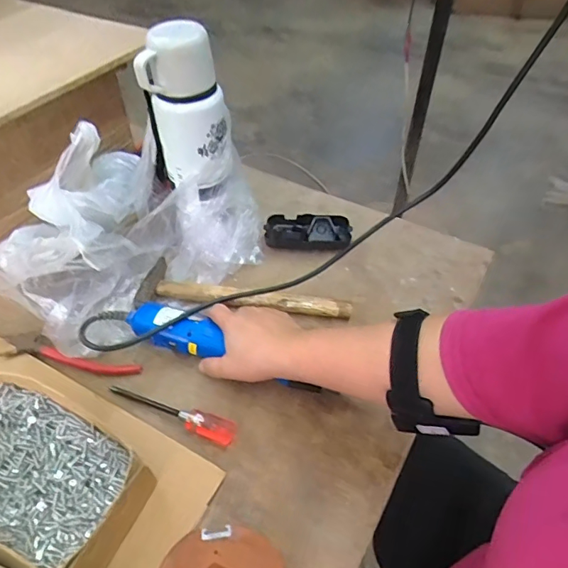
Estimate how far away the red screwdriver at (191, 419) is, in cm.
44.4
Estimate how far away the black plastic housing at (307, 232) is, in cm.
60.4
